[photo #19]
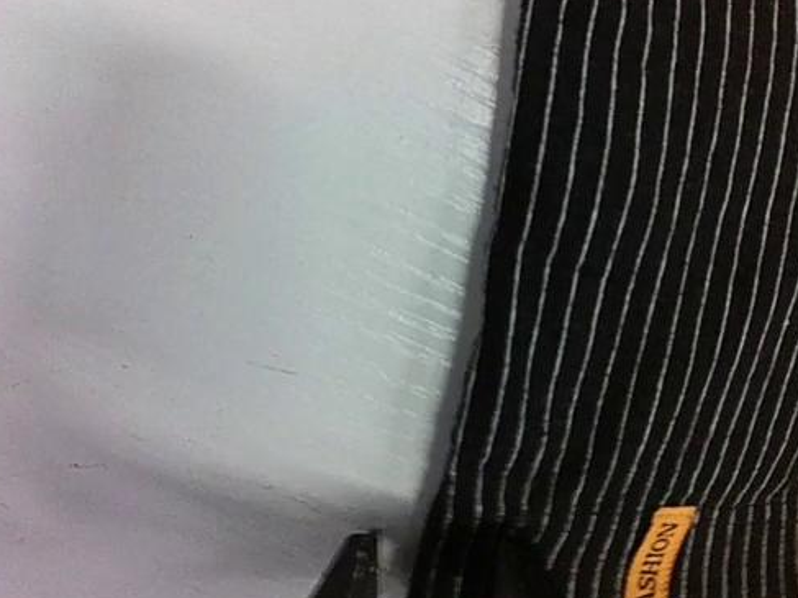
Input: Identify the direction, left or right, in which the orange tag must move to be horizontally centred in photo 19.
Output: left
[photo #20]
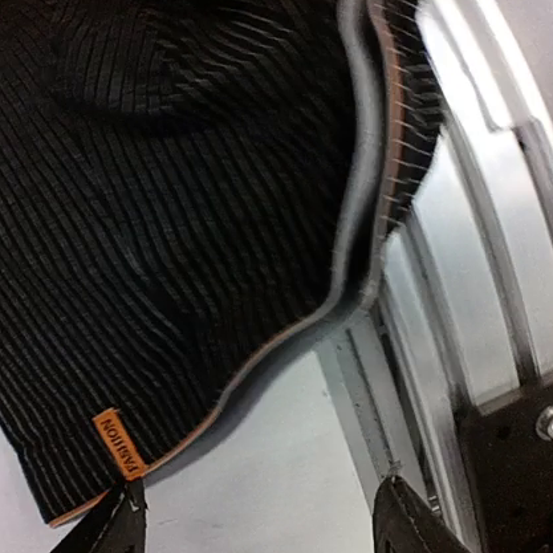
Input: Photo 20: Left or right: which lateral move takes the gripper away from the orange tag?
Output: right
